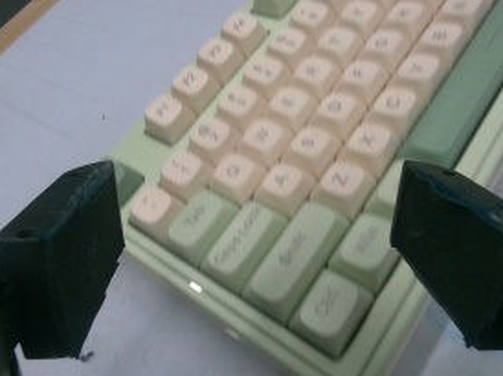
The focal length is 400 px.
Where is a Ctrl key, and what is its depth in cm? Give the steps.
Location: (338, 301)
Edge pixels: (312, 342), (349, 283)
Apparent size = sqrt((349 - 312)^2 + (342 - 283)^2) = 70 px
True size ≈ 2.1 cm
Depth = focal length * true size / apparent size = 400 * 2.1 / 70 = 12.0 cm
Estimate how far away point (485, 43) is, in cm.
14.9
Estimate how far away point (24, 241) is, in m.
0.071
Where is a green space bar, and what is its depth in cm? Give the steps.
Location: (452, 118)
Edge pixels: (458, 63), (500, 89)
Apparent size = sqrt((500 - 458)^2 + (89 - 63)^2) = 49 px
True size ≈ 1.8 cm
Depth = focal length * true size / apparent size = 400 * 1.8 / 49 = 14.7 cm
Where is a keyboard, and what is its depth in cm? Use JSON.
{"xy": [340, 83], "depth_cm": 16.0}
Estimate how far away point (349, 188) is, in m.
0.134
